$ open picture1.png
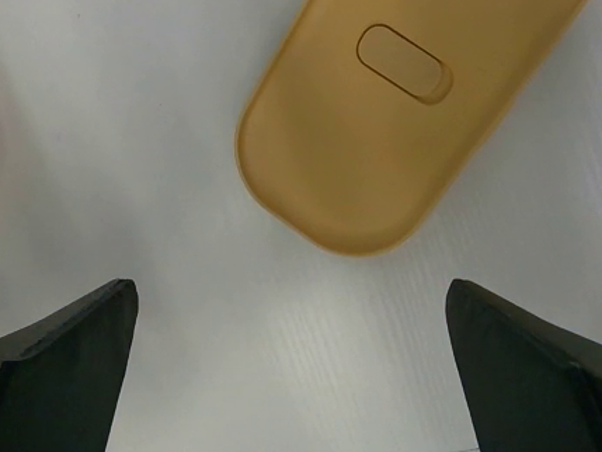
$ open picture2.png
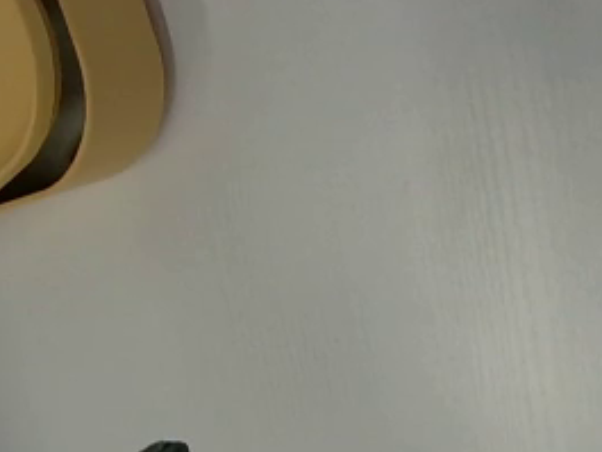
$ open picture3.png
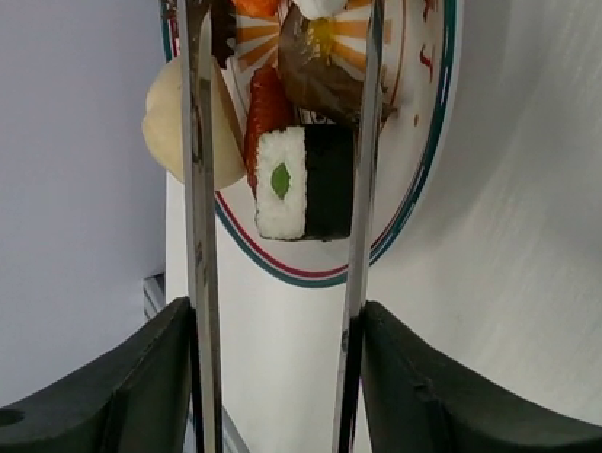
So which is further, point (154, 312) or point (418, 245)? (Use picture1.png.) point (154, 312)
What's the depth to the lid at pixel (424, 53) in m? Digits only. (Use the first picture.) 0.243
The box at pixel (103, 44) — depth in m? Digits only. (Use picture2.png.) 0.289
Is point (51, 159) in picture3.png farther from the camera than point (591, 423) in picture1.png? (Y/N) Y
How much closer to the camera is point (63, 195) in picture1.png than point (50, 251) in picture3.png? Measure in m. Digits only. 0.149
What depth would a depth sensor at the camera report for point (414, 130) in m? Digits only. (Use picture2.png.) 0.275
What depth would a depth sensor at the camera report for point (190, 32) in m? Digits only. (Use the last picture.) 0.136
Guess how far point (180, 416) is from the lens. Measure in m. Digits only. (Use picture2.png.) 0.358
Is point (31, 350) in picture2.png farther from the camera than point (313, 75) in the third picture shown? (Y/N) Y
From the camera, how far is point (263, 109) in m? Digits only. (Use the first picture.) 0.270
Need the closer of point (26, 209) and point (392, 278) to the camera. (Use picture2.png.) point (392, 278)
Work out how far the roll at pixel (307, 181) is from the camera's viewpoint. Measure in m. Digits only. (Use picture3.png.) 0.192
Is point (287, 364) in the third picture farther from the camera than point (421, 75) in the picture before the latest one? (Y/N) Y
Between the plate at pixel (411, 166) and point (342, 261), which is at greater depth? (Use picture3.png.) point (342, 261)
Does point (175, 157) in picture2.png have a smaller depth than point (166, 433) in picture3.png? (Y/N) N
